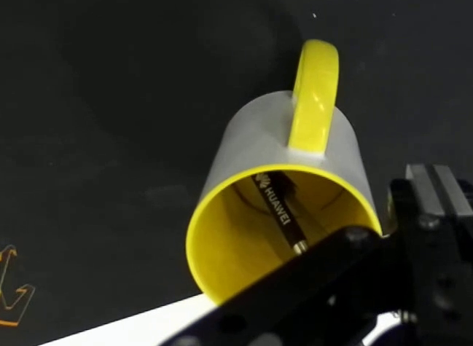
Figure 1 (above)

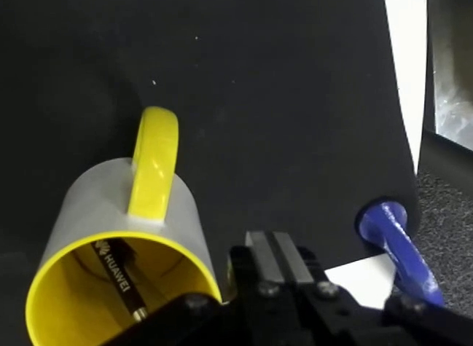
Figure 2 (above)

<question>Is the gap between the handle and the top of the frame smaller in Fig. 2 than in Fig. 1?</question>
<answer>no</answer>
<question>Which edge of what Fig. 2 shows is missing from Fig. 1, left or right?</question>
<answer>right</answer>
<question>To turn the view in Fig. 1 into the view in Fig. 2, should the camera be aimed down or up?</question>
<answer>up</answer>
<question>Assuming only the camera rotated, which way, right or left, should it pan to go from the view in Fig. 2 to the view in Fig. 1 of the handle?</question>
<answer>left</answer>
